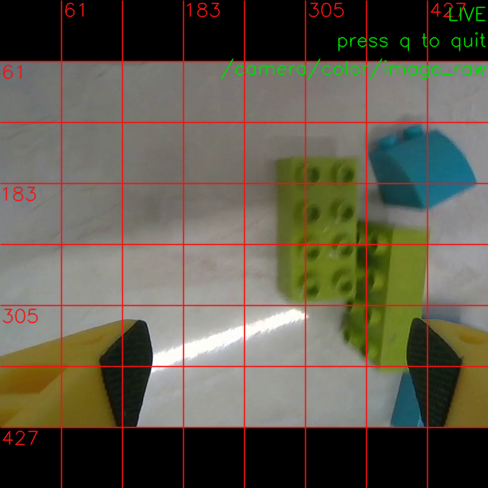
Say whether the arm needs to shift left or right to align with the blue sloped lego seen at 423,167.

Right.

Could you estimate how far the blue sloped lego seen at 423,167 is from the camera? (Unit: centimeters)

16.9 centimetres.

